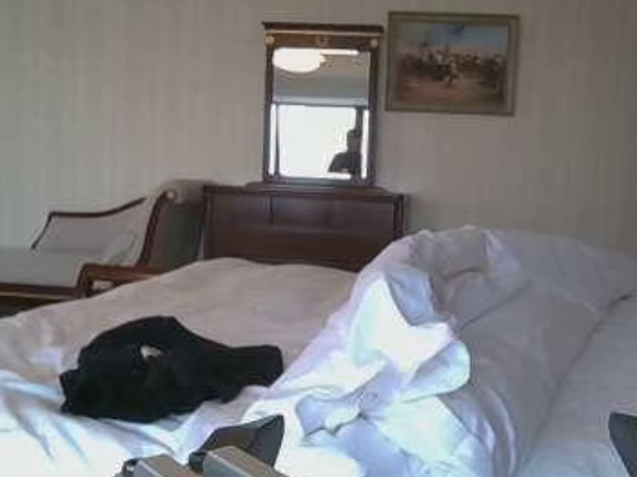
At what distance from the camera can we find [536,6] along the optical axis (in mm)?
4230

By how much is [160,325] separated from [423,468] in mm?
642

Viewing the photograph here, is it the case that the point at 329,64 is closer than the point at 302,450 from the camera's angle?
No

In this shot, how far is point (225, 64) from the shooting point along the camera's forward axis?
15.178ft

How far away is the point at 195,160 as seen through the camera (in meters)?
4.718

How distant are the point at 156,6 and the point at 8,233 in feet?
5.853

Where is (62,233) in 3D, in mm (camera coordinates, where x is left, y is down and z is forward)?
(1606, -30, 4785)

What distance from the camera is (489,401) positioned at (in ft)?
3.001

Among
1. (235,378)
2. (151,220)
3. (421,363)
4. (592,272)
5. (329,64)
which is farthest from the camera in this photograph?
(329,64)

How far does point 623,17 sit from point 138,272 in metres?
3.182

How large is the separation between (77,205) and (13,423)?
13.423ft

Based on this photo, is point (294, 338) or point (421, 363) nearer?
point (421, 363)

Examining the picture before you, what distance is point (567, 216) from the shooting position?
428.6 cm

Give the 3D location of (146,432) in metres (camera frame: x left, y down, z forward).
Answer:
(0.229, 0.262, 0.991)

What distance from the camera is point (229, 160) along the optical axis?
183.99 inches

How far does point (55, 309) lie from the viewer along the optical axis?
5.362 feet

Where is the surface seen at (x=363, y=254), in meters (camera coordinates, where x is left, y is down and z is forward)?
(-0.264, 0.094, 4.069)

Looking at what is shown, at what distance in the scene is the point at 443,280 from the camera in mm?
1195

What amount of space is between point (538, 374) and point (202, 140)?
12.666 feet

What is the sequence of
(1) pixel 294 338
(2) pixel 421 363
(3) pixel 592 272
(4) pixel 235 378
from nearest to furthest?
1. (2) pixel 421 363
2. (4) pixel 235 378
3. (1) pixel 294 338
4. (3) pixel 592 272

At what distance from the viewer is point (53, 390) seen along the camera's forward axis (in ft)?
3.613

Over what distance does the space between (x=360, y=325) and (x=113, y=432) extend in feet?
1.215

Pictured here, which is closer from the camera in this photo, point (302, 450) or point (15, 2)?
point (302, 450)
